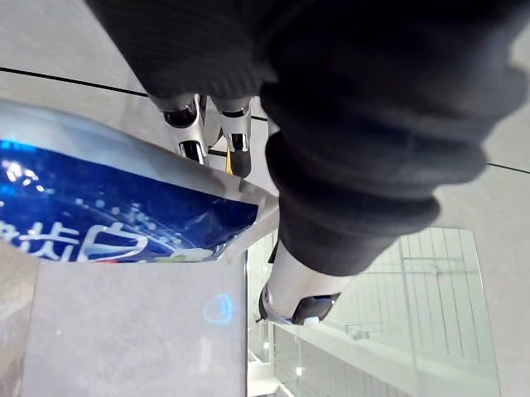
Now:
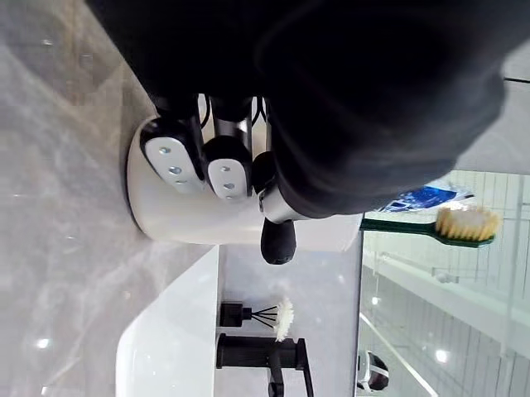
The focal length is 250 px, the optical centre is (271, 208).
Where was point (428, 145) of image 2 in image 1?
on the gripper
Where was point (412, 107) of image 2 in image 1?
on the gripper
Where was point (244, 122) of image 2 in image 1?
moved
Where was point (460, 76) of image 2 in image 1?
on the gripper
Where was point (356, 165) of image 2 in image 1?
on the gripper
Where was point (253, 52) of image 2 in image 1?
on the gripper
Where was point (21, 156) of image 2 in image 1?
out of view
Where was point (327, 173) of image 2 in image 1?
on the gripper
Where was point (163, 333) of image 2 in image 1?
out of view
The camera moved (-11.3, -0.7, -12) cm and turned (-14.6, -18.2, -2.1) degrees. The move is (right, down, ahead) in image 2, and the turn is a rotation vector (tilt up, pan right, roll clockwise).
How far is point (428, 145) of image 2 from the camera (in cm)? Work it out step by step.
Same point in image 1: it moves with the camera, so can't triangulate
Estimated depth ~ 5.0 cm
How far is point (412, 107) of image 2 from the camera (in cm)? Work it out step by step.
Same point in image 1: it moves with the camera, so can't triangulate
Estimated depth ~ 4.6 cm
